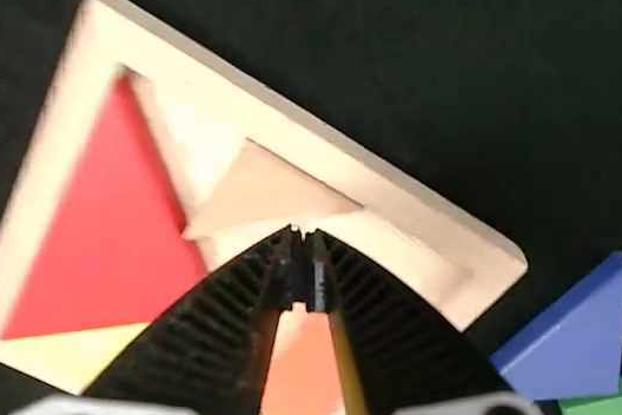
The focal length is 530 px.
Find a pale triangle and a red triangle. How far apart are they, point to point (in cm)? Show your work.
Pale triangle: at (263, 199), depth ~ 13.9 cm
Red triangle: at (99, 217), depth ~ 14.1 cm
Gap in the image plane ~ 4.4 cm
Depth gap = 14.1 - 13.9 = 0.2 cm
Straight-line distance = sqrt(gap in the image plane**2 + depth gap**2) = sqrt(4.4**2 + 0.2**2) = 4.4 cm
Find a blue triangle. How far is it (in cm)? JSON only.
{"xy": [573, 336], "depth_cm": 14.9}
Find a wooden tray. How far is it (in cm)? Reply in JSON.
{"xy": [322, 131], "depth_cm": 12.9}
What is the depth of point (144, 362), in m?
0.086
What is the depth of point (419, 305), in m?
0.103
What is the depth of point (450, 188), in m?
0.139
